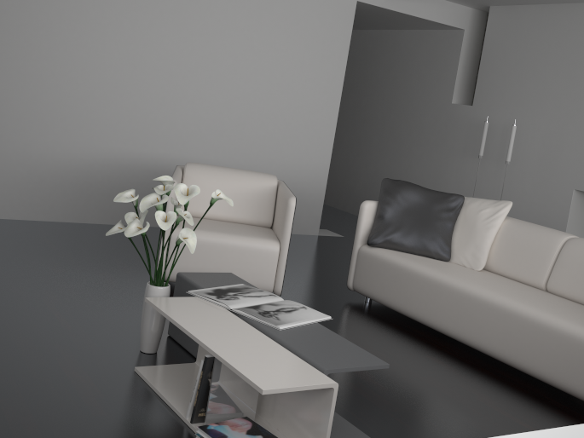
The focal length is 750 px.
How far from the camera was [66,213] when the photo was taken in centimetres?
599

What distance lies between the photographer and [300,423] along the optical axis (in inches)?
106

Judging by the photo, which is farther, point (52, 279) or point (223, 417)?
point (52, 279)

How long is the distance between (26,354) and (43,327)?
1.16 feet

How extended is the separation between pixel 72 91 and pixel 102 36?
1.62 ft

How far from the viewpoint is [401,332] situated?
14.4 feet

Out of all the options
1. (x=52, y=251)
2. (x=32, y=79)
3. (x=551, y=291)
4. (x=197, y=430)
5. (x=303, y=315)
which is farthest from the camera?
(x=32, y=79)

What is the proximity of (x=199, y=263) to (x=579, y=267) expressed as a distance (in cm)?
218

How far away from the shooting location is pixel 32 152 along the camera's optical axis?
5757 mm

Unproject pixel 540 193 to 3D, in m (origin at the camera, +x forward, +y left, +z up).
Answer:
(6.73, -2.26, 0.23)

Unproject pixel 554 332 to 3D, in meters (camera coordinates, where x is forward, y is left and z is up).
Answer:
(3.64, -1.27, -0.55)

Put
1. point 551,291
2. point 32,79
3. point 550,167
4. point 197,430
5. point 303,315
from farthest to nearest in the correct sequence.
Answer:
point 550,167, point 32,79, point 551,291, point 303,315, point 197,430

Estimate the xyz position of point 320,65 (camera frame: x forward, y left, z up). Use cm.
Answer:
(686, -26, 143)

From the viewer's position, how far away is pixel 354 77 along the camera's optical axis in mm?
9293

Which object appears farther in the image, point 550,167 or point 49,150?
point 550,167

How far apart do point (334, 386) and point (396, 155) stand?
619 cm

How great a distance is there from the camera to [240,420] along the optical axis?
2783 millimetres

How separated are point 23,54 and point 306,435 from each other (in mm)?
4054

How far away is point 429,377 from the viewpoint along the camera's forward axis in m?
3.70

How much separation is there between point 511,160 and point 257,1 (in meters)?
2.80

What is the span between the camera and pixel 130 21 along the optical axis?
590 cm

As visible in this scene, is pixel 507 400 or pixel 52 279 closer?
pixel 507 400

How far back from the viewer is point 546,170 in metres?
6.68
